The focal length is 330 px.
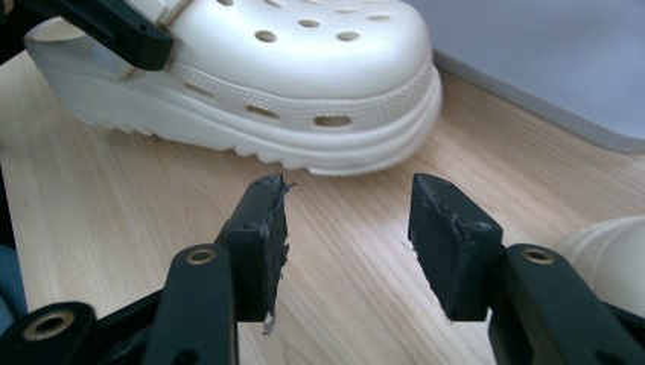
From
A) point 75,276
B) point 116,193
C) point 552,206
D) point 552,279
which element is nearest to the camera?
point 552,279

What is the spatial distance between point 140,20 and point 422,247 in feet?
0.47

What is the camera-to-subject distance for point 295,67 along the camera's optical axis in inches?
5.57

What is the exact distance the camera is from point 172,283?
62 millimetres

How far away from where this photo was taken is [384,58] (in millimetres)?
139

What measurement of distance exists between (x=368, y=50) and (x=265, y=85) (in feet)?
0.16

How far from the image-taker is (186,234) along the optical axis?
21.3cm

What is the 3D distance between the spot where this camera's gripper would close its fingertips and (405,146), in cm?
7.0

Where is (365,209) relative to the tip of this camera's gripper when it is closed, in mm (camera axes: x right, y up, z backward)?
(17, -9, -80)

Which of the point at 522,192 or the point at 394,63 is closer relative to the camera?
the point at 394,63

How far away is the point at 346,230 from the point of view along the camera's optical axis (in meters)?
0.19

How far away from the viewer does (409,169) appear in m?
0.20

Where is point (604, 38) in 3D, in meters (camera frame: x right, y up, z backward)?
(0.170, 0.086, -0.197)

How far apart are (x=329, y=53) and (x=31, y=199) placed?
0.27 metres

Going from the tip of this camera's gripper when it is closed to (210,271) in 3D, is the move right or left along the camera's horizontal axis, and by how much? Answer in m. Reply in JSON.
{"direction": "left", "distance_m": 0.031}

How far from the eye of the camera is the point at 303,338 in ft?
0.55

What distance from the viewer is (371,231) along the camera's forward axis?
185mm

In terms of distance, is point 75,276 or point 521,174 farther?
point 75,276

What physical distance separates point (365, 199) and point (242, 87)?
0.305ft

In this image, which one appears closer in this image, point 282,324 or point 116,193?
point 282,324

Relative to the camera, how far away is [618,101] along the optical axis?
0.577 feet

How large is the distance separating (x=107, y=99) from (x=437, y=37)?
21.9 cm

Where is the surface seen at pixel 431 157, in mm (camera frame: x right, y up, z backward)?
(66, 15, -198)

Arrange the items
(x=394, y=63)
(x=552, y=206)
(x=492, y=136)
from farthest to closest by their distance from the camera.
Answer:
1. (x=492, y=136)
2. (x=552, y=206)
3. (x=394, y=63)

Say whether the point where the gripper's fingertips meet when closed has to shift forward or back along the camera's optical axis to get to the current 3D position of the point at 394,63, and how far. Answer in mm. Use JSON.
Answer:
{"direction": "forward", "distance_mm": 29}

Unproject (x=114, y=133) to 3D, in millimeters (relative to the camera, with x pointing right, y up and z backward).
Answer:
(-173, 41, -276)

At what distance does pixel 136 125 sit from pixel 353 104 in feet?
0.47
